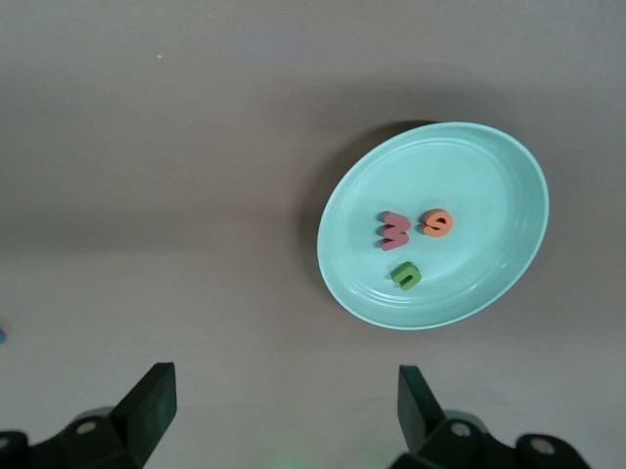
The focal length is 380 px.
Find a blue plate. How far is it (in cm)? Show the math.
Pixel: (464, 168)
Edges: (325, 279), (541, 171)
Size in pixels = sqrt((541 - 325)^2 + (279 - 171)^2) = 241 px
Real size: about 19.5 cm
Distance = focal length * real size / size in pixels = 380 * 19.5 / 241 = 30.7 cm
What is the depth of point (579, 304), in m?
0.408
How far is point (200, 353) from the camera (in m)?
0.391
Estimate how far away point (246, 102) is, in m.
0.277
